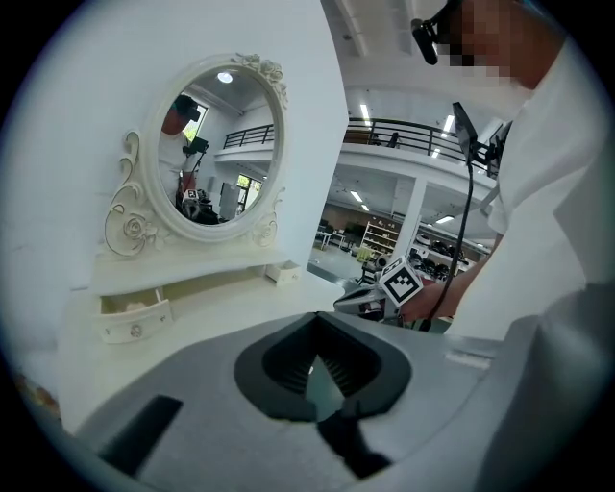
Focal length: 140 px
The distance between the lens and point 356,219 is 548.6 centimetres.
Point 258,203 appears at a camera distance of 60.8 centimetres.
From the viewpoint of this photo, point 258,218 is 61.3 centimetres away.
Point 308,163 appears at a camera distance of 82.4 centimetres.
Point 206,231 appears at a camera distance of 43.1 centimetres.
